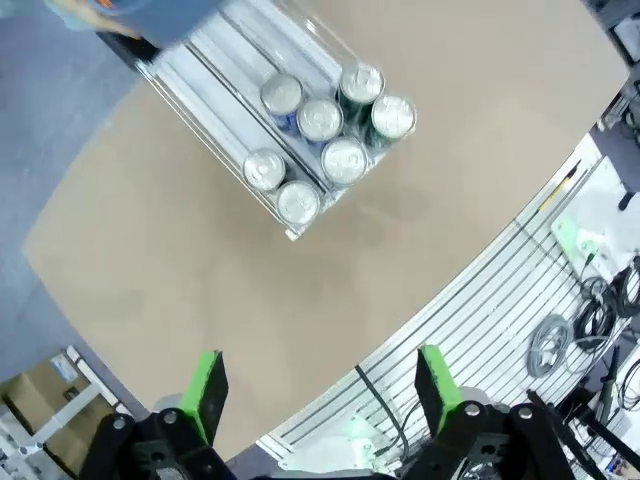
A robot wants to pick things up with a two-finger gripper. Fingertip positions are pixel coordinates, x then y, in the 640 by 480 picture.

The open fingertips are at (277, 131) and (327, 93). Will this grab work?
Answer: Yes

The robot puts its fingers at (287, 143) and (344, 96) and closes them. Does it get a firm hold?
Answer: No

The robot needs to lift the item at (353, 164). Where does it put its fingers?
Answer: [[303, 155], [322, 92]]

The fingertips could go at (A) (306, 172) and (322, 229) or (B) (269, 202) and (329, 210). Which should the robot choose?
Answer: B

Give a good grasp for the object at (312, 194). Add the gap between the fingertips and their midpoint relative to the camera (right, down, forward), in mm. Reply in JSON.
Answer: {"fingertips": [[290, 174], [309, 230]], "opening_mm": 73, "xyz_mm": [-28, -50, 444]}

